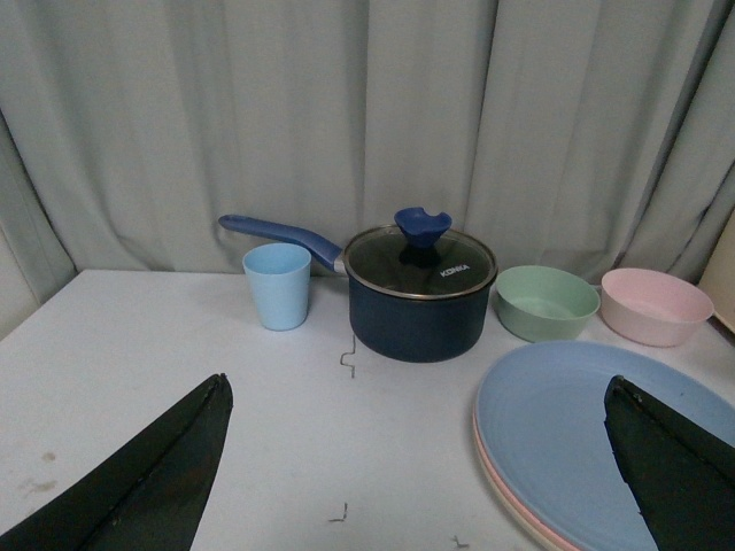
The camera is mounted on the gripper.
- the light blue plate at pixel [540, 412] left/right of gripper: right
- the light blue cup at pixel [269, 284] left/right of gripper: left
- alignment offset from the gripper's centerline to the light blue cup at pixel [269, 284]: left by 0.115 metres and down by 0.181 metres
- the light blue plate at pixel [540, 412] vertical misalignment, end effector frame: down by 0.249 metres
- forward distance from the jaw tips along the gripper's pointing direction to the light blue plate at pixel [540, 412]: 0.230 metres
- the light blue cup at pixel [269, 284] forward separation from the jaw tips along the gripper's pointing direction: 0.353 metres
